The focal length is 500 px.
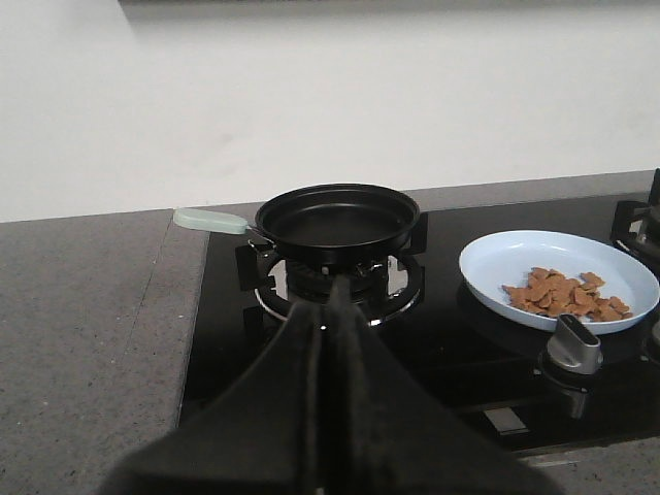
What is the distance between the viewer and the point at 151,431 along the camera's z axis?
1.228 ft

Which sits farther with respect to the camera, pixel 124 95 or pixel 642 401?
pixel 124 95

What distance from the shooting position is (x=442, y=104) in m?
0.763

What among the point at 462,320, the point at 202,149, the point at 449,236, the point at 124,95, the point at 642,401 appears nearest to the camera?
the point at 642,401

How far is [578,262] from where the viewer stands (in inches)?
21.85

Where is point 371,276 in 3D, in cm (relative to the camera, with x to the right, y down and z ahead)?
(3.9, 5.0, 48.5)

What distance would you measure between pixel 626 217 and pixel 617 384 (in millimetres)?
335

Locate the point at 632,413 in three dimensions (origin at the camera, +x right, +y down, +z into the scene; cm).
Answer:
(21.8, 13.6, 36.7)

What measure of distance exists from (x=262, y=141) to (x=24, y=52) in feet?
1.047

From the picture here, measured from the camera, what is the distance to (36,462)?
350mm

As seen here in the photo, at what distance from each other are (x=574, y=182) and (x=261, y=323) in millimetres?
598

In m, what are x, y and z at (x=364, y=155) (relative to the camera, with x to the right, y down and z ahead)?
(0.052, -0.107, 0.779)

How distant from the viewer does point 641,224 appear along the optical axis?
2.038ft

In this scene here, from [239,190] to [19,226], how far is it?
0.310 meters

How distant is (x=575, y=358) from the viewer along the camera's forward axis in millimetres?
394

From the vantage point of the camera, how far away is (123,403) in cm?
40.1

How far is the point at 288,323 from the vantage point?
0.359 ft

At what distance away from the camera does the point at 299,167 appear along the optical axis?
772 mm

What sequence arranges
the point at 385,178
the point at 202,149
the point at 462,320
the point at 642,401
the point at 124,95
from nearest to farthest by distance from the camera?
the point at 642,401 → the point at 462,320 → the point at 124,95 → the point at 202,149 → the point at 385,178

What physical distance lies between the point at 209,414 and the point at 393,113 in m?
0.723

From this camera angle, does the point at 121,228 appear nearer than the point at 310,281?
No

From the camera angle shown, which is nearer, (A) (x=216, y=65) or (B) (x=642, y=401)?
(B) (x=642, y=401)

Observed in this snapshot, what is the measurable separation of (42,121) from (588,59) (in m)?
0.786
